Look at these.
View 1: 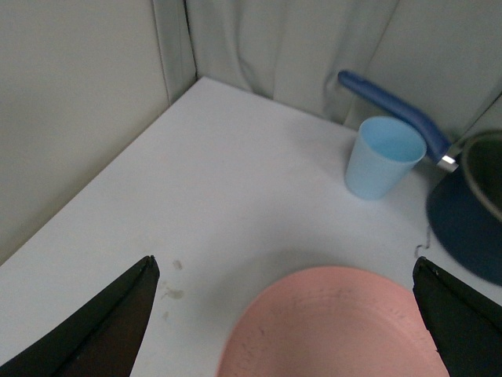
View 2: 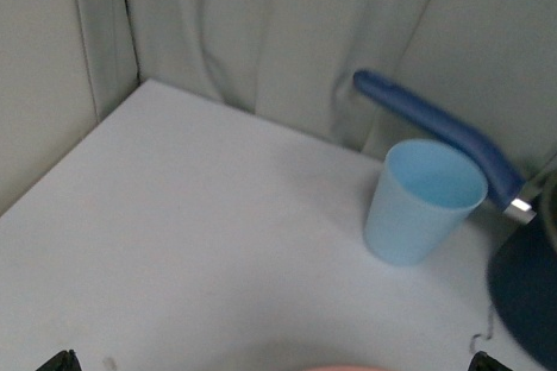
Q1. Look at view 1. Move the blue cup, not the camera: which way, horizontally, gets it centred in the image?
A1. Left.

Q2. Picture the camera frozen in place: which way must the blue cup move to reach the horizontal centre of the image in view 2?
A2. Left.

